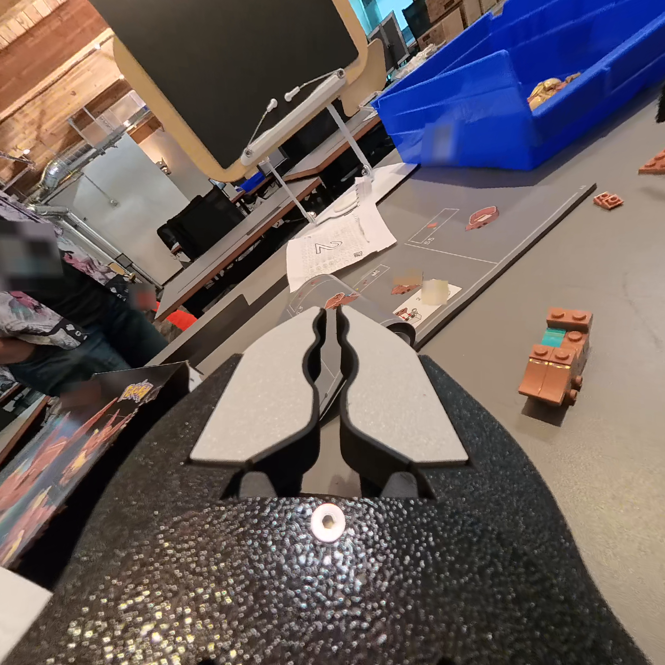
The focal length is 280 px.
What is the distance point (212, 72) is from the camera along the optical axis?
42.1 cm

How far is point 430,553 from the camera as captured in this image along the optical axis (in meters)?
0.045

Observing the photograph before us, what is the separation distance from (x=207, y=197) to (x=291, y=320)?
272.8 centimetres

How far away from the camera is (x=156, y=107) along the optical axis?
422 millimetres

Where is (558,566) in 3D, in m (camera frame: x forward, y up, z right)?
(0.047, -0.040, 0.038)

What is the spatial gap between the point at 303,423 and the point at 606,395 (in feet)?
0.464

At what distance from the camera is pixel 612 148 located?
22.8 cm

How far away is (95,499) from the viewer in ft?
0.606

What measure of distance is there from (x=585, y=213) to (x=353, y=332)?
0.215 m

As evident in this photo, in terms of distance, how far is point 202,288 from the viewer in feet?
5.479

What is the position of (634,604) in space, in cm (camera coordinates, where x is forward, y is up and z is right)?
(8.7, -8.5, 9.4)

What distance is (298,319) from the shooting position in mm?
113

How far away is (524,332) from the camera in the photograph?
16.7 centimetres

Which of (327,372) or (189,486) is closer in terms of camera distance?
(189,486)

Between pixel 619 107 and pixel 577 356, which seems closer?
pixel 577 356

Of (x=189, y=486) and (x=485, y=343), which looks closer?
(x=189, y=486)

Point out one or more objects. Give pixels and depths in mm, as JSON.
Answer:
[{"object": "blue bin", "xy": [504, 108], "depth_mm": 241}, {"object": "open booklet", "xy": [486, 259], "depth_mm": 220}, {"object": "person", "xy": [54, 324], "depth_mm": 819}, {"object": "picture box", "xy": [72, 450], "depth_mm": 234}, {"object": "brown brick assembly", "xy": [556, 360], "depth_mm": 125}, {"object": "white sheet", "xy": [338, 245], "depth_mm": 390}]

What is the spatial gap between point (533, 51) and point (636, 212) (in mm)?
377
